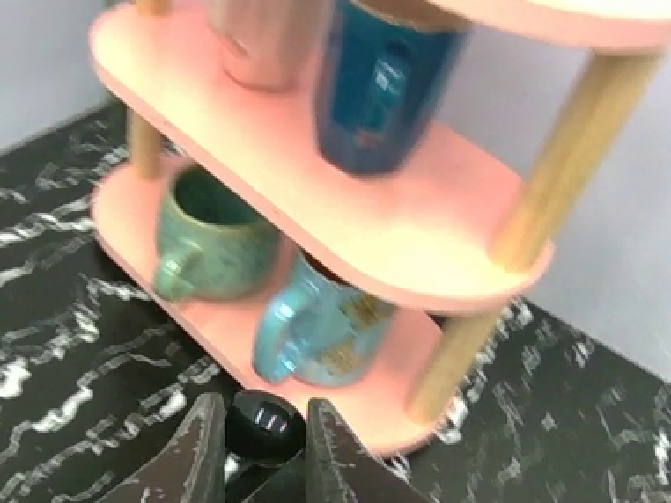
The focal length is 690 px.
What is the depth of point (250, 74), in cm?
49.5
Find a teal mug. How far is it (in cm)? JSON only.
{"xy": [219, 250], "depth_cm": 53.0}
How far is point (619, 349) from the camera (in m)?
0.671
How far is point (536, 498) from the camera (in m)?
0.544
